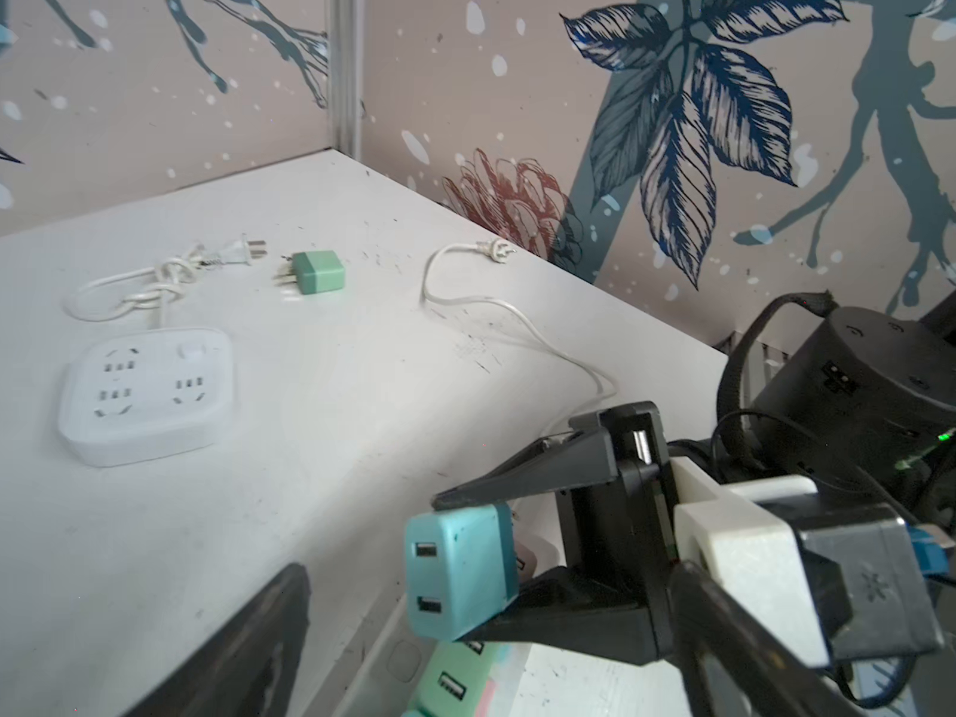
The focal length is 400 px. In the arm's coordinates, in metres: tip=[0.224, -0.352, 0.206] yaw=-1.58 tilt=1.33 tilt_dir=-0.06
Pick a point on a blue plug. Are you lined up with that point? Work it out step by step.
Blue plug: pixel (456, 544)
Where the gripper would land if lowered vertically: (422, 702)
Error right in the picture ≈ 0.001 m
Error up in the picture ≈ 0.033 m
Picture right, in the arm's axes = (cos(yaw), sin(yaw)) = (cos(-1.58), sin(-1.58)) = (-0.009, -1.000)
Picture up, in the arm's axes = (-sin(yaw), cos(yaw)) = (1.000, -0.009)
Move = error right × picture right + error up × picture up = 0.001 × (-0.009, -1.000) + 0.033 × (1.000, -0.009) = (0.033, -0.001) m
Goal = tip + move = (0.224, -0.352) + (0.033, -0.001) = (0.257, -0.353) m
Distance to move = √(0.033² + (-0.001)²) = 0.033 m
Lined up (within 0.02 m)? 0.033 ≥ 0.02, so no
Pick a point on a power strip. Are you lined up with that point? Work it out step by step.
Power strip: pixel (150, 386)
Where the gripper would land if lowered vertically: (422, 702)
Error right in the picture ≈ -0.210 m
Error up in the picture ≈ 0.166 m
Picture right, in the arm's axes = (cos(yaw), sin(yaw)) = (cos(-1.58), sin(-1.58)) = (-0.009, -1.000)
Picture up, in the arm's axes = (-sin(yaw), cos(yaw)) = (1.000, -0.009)
Move = error right × picture right + error up × picture up = -0.210 × (-0.009, -1.000) + 0.166 × (1.000, -0.009) = (0.168, 0.209) m
Goal = tip + move = (0.224, -0.352) + (0.168, 0.209) = (0.392, -0.143) m
Distance to move = √(0.168² + 0.209²) = 0.268 m
Lined up (within 0.02 m)? 0.268 ≥ 0.02, so no
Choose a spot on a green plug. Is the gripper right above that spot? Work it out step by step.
Green plug: pixel (317, 267)
Where the gripper would land if lowered vertically: (422, 702)
Error right in the picture ≈ -0.147 m
Error up in the picture ≈ 0.343 m
Picture right, in the arm's axes = (cos(yaw), sin(yaw)) = (cos(-1.58), sin(-1.58)) = (-0.009, -1.000)
Picture up, in the arm's axes = (-sin(yaw), cos(yaw)) = (1.000, -0.009)
Move = error right × picture right + error up × picture up = -0.147 × (-0.009, -1.000) + 0.343 × (1.000, -0.009) = (0.344, 0.144) m
Goal = tip + move = (0.224, -0.352) + (0.344, 0.144) = (0.568, -0.208) m
Distance to move = √(0.344² + 0.144²) = 0.373 m
Lined up (within 0.02 m)? 0.373 ≥ 0.02, so no
